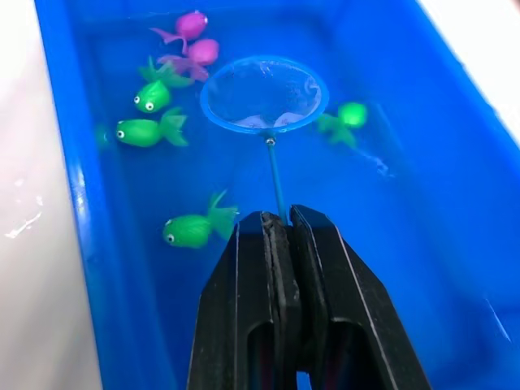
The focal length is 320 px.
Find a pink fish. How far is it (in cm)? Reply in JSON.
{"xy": [190, 24], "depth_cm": 21.2}
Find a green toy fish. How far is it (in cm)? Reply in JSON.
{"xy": [143, 133], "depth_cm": 18.2}
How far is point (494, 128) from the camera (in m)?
0.171
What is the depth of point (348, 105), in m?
0.224
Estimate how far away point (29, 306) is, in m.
0.161
